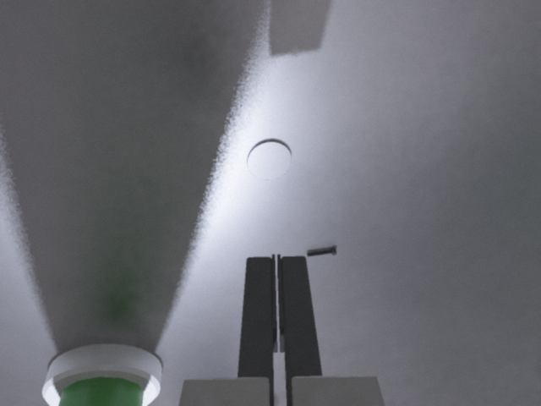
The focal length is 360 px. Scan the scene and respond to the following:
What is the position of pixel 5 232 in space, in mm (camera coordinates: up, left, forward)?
(-16, 149, 201)

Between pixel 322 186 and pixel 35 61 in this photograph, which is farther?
pixel 322 186

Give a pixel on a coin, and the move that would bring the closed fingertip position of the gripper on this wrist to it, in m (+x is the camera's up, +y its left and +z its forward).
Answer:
[269,160], offset (0.045, 0.003, 0.073)

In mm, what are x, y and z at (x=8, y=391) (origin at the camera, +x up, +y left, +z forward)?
(-160, 223, 304)

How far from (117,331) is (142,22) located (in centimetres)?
22.7

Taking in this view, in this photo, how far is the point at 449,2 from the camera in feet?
0.529

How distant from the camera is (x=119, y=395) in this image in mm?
271

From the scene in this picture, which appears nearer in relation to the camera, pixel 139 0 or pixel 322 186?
pixel 139 0

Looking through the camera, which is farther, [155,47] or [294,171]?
[294,171]

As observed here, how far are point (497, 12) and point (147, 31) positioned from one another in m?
0.160

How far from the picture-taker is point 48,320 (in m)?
0.255

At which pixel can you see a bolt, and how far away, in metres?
(323, 252), 0.251 metres

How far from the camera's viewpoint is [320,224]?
23.8 centimetres

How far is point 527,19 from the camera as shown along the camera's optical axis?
0.564ft

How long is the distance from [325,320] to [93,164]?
0.743ft

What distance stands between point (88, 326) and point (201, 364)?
11.1 centimetres

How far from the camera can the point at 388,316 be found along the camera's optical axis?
327 millimetres

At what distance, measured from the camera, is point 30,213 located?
0.196 metres

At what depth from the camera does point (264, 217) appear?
22.6 centimetres
